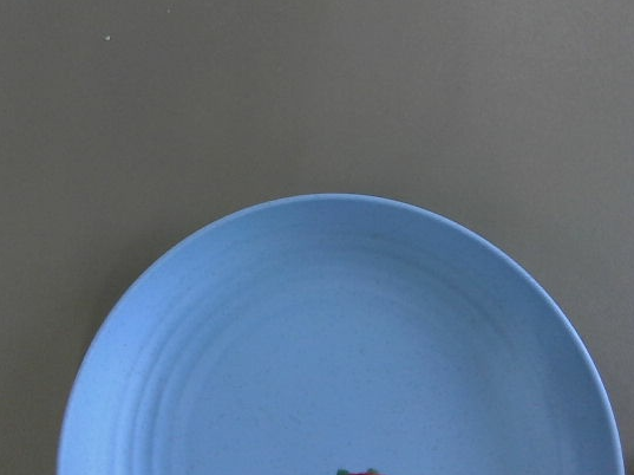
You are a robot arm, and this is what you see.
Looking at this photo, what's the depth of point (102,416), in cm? 23 cm.
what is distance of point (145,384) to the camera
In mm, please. 246 mm.
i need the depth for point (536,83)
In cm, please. 27 cm.
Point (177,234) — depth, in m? 0.27 m.
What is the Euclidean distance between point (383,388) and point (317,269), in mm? 61 mm.
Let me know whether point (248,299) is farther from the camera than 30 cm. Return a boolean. False
